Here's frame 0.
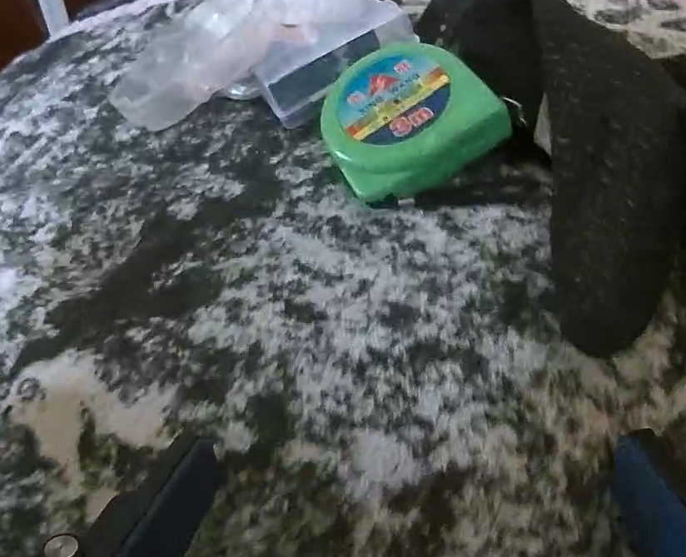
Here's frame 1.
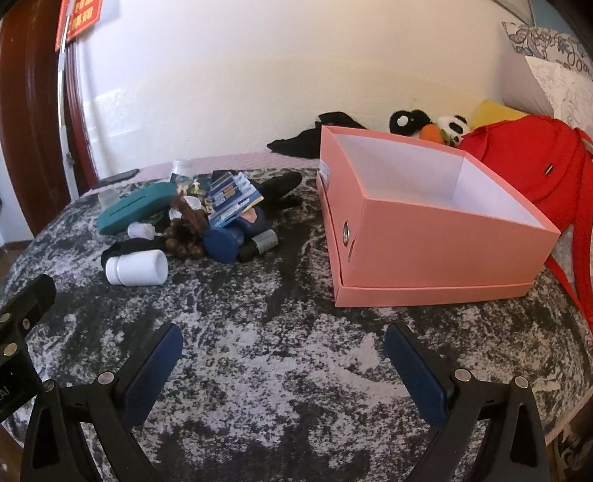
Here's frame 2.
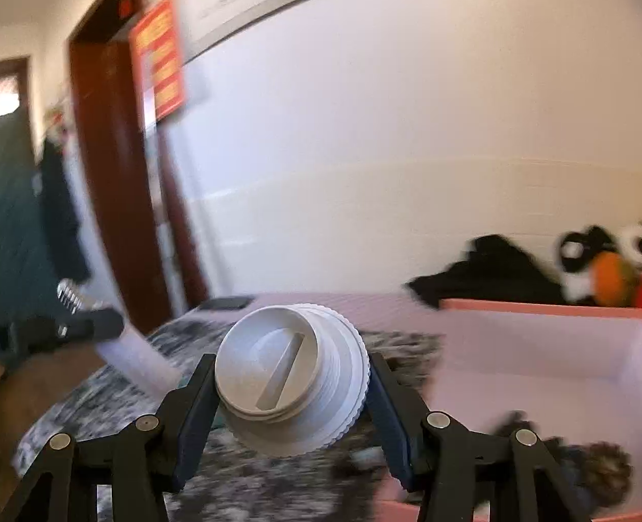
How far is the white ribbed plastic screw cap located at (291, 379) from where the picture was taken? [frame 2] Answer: 3.2 inches
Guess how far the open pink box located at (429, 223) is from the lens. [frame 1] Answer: 7.4 inches
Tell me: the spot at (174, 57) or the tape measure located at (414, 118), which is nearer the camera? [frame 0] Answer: the tape measure located at (414, 118)
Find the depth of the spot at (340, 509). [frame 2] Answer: 10.3 inches
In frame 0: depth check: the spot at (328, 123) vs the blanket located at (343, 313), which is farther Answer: the spot at (328, 123)
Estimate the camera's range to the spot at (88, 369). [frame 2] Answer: 58.2 inches
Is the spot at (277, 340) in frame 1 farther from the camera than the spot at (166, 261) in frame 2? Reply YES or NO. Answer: NO
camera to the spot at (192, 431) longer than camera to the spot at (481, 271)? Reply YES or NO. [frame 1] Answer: NO
